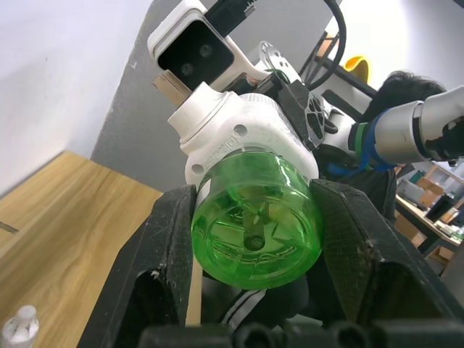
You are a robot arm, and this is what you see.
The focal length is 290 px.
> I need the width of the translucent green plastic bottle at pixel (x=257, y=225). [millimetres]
42 mm
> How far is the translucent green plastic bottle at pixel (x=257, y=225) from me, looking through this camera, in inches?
3.7 in
